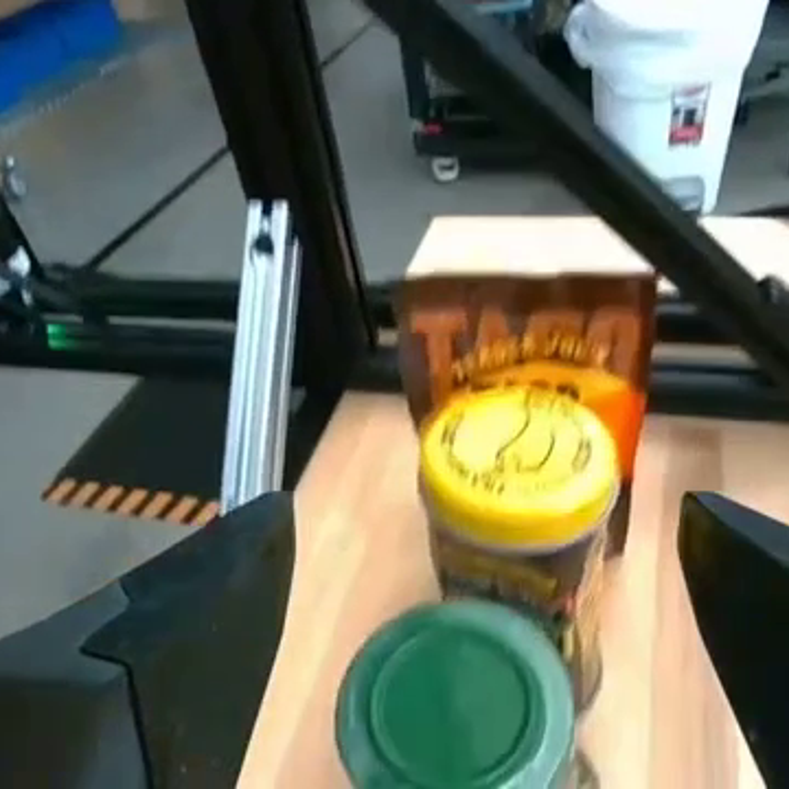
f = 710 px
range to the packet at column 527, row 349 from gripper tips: 4.6 in.
